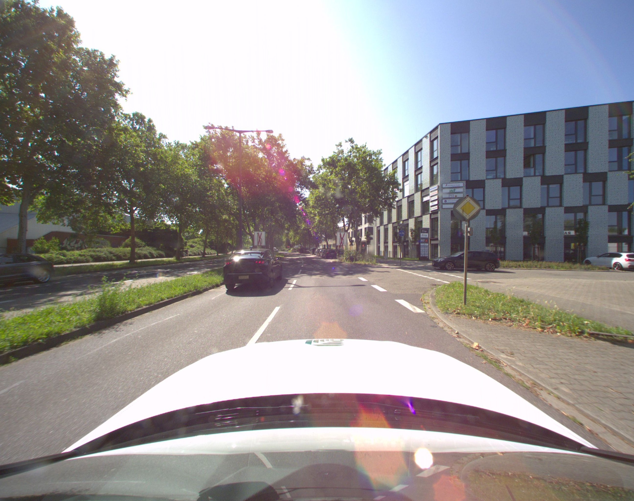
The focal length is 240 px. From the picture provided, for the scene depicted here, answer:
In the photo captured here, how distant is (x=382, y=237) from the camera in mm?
50178

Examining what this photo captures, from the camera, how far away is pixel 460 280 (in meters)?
11.7

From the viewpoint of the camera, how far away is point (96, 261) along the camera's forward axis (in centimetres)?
3009

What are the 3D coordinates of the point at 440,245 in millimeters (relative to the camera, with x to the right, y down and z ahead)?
(15618, -439, 31232)

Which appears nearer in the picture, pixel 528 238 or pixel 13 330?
pixel 13 330

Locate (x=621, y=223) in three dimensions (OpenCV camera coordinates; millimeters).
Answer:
(33991, -2857, 26909)

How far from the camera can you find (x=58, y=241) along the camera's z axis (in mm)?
29170

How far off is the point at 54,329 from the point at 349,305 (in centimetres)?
593

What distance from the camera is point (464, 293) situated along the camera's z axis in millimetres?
7577

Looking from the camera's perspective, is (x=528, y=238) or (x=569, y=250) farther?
(x=569, y=250)

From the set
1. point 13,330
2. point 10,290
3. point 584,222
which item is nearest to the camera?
point 13,330

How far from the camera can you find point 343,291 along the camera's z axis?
8.75m

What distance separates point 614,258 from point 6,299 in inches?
1404

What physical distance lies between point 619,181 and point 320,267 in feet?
117

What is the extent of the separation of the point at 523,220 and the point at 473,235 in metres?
5.69

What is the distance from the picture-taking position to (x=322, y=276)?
1373cm

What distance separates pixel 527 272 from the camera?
15.9 metres

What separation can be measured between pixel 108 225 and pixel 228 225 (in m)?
28.5

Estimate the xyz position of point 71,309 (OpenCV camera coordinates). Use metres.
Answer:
(-5.64, 1.35, 5.36)

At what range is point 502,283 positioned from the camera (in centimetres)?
1036

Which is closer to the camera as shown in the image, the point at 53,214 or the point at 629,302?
the point at 629,302

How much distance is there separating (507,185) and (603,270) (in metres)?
15.3

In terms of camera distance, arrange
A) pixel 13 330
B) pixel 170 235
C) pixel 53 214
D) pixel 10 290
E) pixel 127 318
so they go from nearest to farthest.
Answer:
pixel 13 330
pixel 127 318
pixel 10 290
pixel 53 214
pixel 170 235
